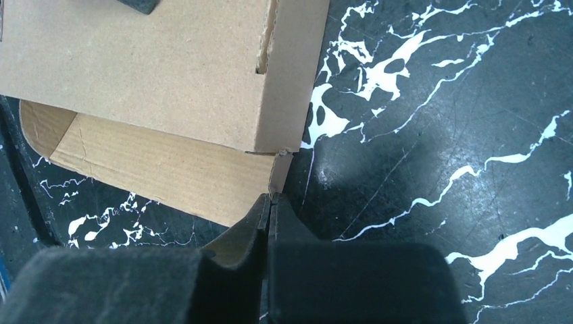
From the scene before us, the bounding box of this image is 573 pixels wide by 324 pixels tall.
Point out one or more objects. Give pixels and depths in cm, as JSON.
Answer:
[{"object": "paper box", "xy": [155, 67], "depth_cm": 13.2}]

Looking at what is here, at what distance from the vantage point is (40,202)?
265 millimetres

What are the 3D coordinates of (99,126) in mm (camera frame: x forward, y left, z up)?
(208, 134, 28)

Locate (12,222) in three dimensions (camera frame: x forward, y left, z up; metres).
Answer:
(0.274, 0.260, -0.054)

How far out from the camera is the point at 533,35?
0.395ft

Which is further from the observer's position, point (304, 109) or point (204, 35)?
point (304, 109)

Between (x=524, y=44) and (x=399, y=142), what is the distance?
6.3cm

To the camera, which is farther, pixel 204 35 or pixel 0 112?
pixel 0 112

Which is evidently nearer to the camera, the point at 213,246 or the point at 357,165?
the point at 213,246

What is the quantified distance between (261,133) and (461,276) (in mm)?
113

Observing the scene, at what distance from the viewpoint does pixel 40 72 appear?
0.16 metres

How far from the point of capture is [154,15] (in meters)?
0.13

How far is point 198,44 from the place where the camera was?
12.3cm

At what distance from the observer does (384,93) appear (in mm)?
143

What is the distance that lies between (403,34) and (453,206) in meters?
0.08

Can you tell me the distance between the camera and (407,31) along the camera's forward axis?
13.8 centimetres

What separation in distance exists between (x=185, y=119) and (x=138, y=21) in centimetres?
5.3

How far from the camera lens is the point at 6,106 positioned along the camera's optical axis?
273 mm
